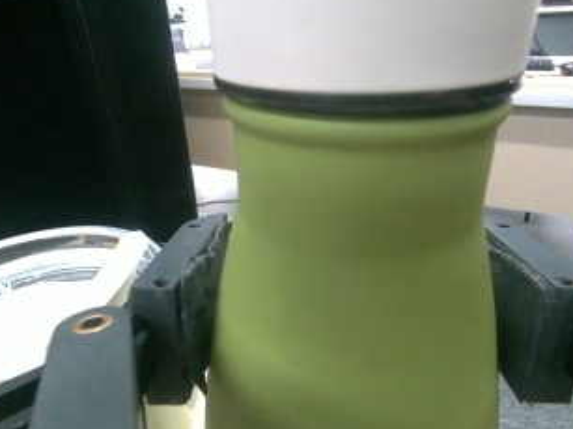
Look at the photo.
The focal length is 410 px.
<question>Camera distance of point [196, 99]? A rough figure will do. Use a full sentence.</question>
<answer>As far as I can tell, point [196, 99] is 1.6 metres from the camera.</answer>
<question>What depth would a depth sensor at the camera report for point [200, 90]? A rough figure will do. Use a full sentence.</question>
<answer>The distance between the camera and point [200, 90] comes out to 1.6 metres.</answer>
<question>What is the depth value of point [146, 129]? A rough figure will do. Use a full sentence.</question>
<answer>Looking through the camera, point [146, 129] is about 1.4 metres away.</answer>
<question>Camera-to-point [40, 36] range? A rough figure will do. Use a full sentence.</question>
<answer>The distance between the camera and point [40, 36] comes out to 1.2 metres.</answer>
